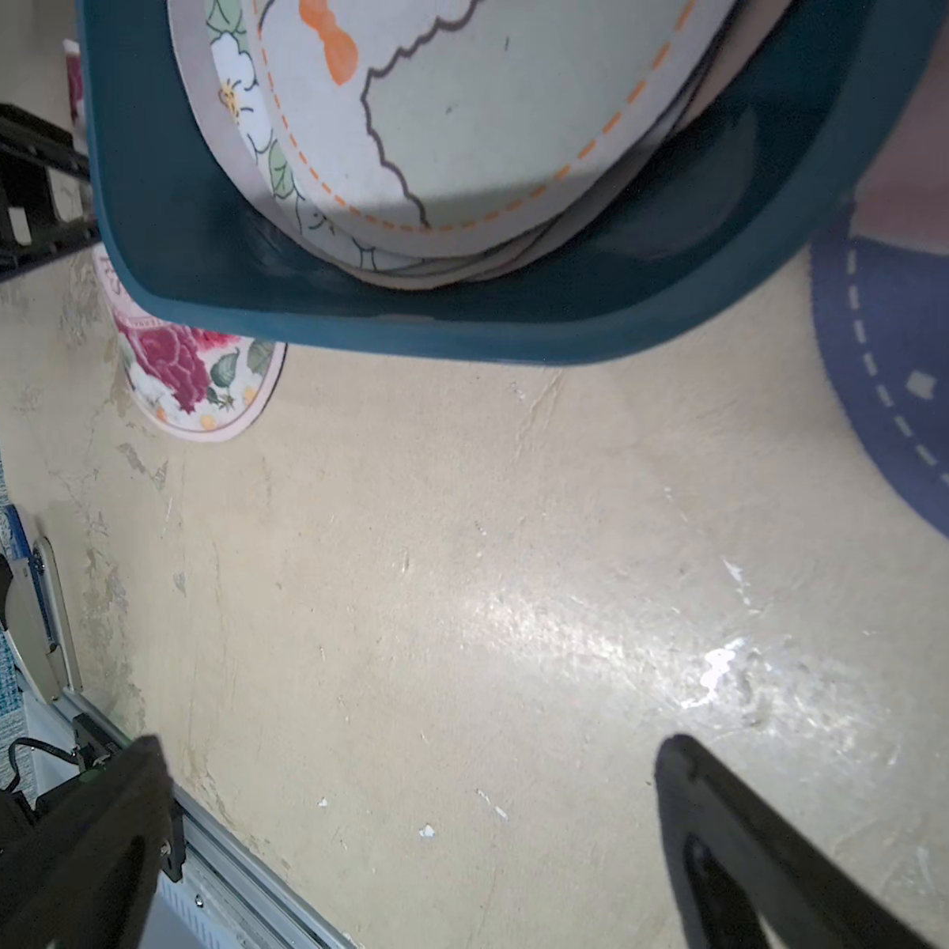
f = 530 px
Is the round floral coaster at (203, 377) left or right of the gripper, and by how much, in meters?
Left 0.130 meters
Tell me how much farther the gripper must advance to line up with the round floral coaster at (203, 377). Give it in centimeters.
~25.0 centimeters
